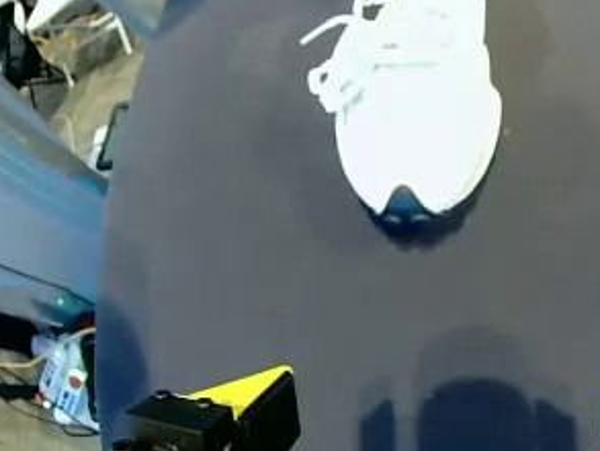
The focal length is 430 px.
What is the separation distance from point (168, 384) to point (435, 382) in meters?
0.197

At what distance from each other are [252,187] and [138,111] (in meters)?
0.184

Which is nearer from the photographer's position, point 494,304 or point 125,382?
point 494,304

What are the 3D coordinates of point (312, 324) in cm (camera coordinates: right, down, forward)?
(0.6, 6.3, 27.4)

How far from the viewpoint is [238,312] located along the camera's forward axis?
0.298m

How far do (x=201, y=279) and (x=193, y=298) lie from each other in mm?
15

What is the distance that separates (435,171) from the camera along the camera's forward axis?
219 mm

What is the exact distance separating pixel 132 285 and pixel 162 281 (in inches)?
1.42

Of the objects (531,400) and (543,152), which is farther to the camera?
(543,152)

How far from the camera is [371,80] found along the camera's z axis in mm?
237

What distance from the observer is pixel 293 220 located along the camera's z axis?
30.3cm

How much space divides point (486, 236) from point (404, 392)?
0.109 meters

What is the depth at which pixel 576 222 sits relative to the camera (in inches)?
8.92

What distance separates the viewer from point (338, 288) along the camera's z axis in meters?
0.275

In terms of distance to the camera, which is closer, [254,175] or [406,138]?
[406,138]

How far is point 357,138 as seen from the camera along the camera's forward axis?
0.242m

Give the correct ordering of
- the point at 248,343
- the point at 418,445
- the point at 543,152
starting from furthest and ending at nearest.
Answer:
1. the point at 248,343
2. the point at 543,152
3. the point at 418,445

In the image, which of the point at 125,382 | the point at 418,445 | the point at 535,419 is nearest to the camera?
the point at 535,419

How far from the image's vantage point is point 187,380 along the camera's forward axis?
0.299 meters

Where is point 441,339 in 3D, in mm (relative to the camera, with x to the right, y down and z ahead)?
(81, 68, 240)

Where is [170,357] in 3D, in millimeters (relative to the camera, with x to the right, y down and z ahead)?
(-104, 97, 310)

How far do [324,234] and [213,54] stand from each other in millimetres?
229

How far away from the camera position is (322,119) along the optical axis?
321mm
